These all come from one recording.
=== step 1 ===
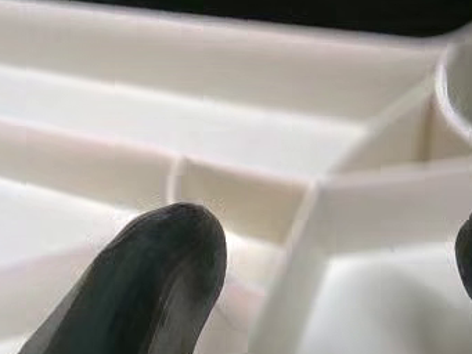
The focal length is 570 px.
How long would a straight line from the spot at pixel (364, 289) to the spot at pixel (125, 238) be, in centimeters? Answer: 7.6
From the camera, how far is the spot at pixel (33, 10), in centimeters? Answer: 23.6
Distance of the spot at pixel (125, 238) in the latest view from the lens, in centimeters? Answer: 8.4
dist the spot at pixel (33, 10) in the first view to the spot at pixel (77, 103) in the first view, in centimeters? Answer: 4.5
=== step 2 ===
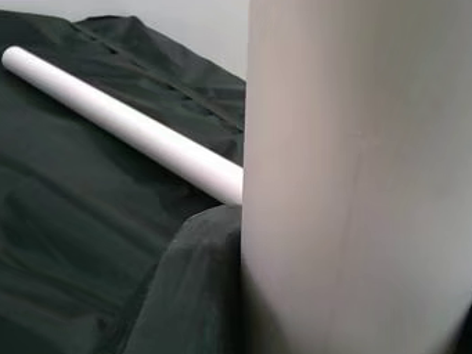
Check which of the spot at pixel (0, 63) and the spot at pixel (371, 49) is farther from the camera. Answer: spot at pixel (0, 63)
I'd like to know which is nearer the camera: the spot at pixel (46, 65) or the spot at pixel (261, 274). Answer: spot at pixel (261, 274)
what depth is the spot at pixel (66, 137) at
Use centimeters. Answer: 51.0
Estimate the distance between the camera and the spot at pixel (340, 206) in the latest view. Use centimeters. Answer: 6.0
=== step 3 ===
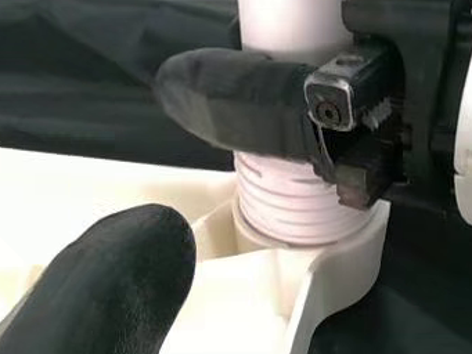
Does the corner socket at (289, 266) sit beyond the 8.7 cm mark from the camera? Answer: yep
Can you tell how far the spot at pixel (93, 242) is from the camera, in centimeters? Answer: 8.0
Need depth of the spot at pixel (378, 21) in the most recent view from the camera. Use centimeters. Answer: 12.6
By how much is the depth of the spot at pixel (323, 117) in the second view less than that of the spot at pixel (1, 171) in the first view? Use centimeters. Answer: 14.2
